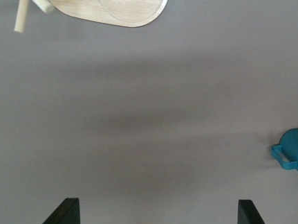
depth reading for the spot at (259,63) (inches): 21
deeper object, the spot at (293,36) vs the spot at (185,166): spot at (185,166)
true distance the spot at (269,159) to the spot at (293,36) (inches): 11
camera depth of the spot at (292,74) (inches): 21
estimated depth of the spot at (24,136) (inches): 22
dist the spot at (24,136) to the spot at (185,166) (inches): 13
distance from camera to the spot at (267,111) (inches): 22
